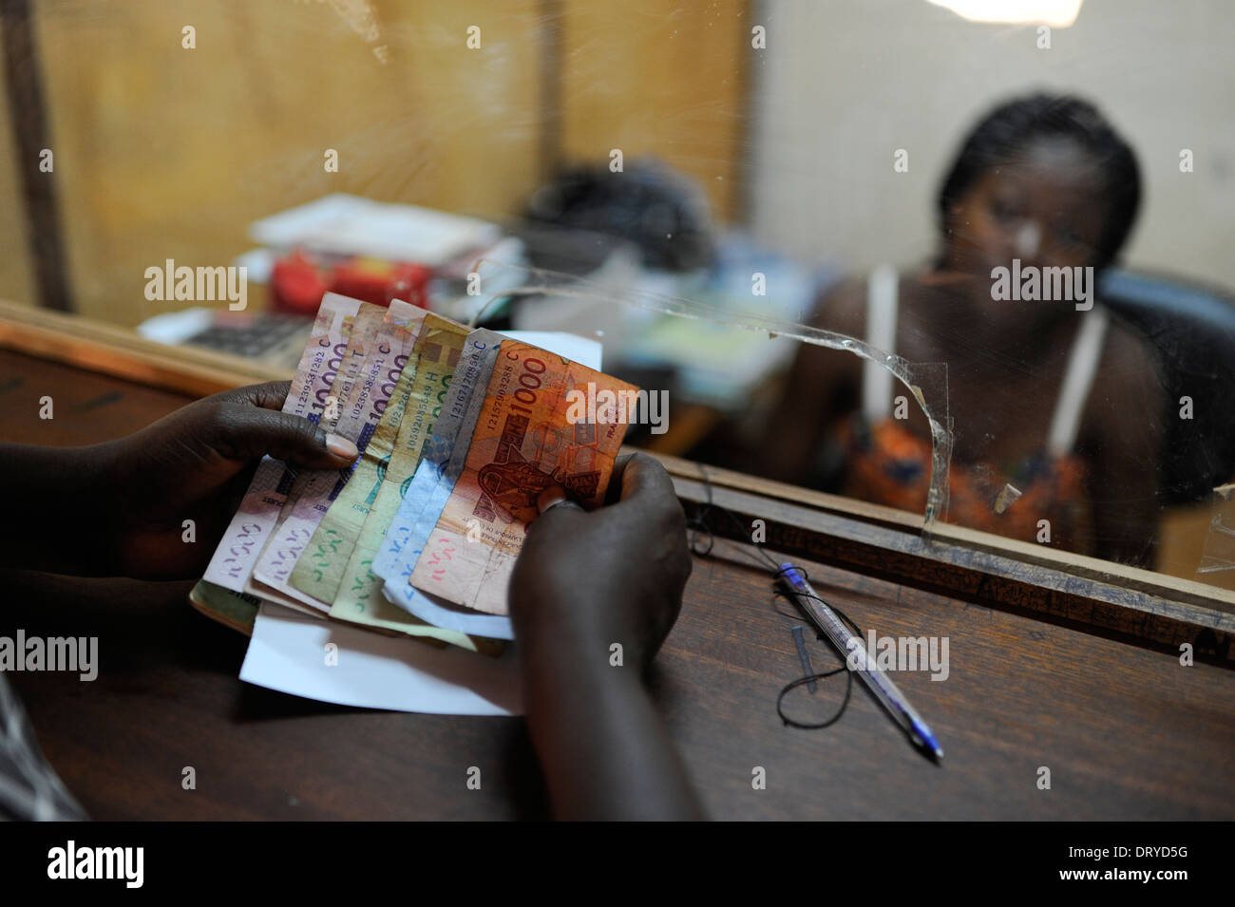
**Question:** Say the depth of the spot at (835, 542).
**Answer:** I'd estimate 0.573 m.

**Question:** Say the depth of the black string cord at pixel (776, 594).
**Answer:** I'd estimate 0.553 m.

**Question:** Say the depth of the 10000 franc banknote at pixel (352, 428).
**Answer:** I'd estimate 0.526 m.

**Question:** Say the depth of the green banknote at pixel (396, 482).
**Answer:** I'd estimate 0.524 m.

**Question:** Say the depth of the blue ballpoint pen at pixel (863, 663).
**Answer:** I'd estimate 0.506 m.

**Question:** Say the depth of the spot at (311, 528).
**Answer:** I'd estimate 0.511 m.

